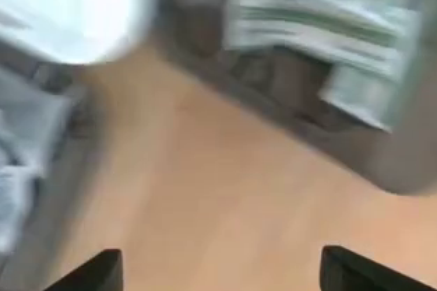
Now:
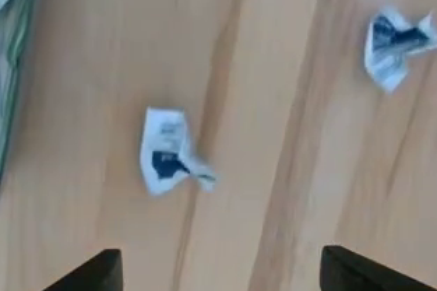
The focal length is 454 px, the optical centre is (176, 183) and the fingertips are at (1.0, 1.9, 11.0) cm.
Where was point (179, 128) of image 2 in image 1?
out of view
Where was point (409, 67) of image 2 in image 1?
out of view
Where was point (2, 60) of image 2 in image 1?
[417, 34]
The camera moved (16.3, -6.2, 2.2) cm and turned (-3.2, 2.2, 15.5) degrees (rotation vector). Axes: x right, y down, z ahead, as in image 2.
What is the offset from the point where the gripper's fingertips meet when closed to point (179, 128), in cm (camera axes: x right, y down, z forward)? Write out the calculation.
In image 1: out of view, so can't triangulate
Estimated depth ≈ 23.0 cm
Right of the camera = (x - centre x) × depth / focal length = (179 - 176) × 23.0 / 454 = 0.2 cm
Down from the camera = (y - centre y) × depth / focal length = (128 - 183) × 23.0 / 454 = -2.8 cm
Offset = (right, down, depth) - fingertips = (0.2, -2.8, 23.0) - (1.0, 1.9, 11.0) = (-0.8, -4.7, 12.0) cm
Between the fingers? no
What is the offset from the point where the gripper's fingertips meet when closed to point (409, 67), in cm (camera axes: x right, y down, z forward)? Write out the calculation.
In image 1: out of view, so can't triangulate
Estimated depth ≈ 24.2 cm
Right of the camera = (x - centre x) × depth / focal length = (409 - 176) × 24.2 / 454 = 12.4 cm
Down from the camera = (y - centre y) × depth / focal length = (67 - 183) × 24.2 / 454 = -6.2 cm
Offset = (right, down, depth) - fingertips = (12.4, -6.2, 24.2) - (1.0, 1.9, 11.0) = (11.4, -8.1, 13.2) cm
Between the fingers? no
